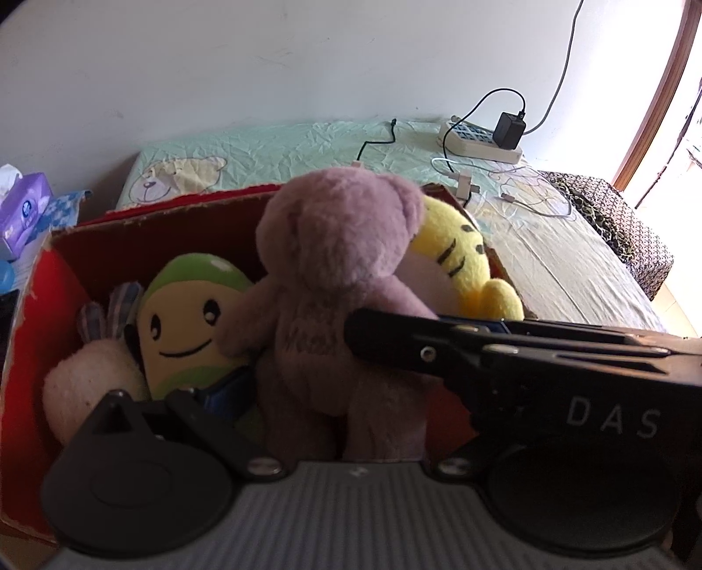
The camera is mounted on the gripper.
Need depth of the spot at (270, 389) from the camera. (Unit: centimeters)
~12.9 cm
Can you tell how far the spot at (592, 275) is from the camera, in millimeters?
~389 mm
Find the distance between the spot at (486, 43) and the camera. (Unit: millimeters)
~493 mm
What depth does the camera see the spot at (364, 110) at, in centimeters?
~56.1 cm
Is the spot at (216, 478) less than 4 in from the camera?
yes
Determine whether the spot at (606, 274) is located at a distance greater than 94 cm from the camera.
no
